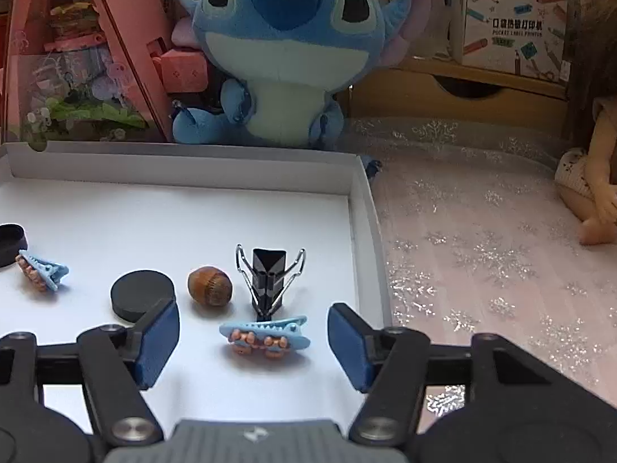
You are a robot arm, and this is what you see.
If a horizontal line sweeps up the photo from its bottom edge, which would it touch first, the blue plush toy at x=285, y=35 or the black binder clip at x=270, y=280?
(1) the black binder clip
(2) the blue plush toy
1
Is it false that the blue plush toy at x=285, y=35 is closer to the camera than the black binder clip at x=270, y=280?
(1) yes
(2) no
1
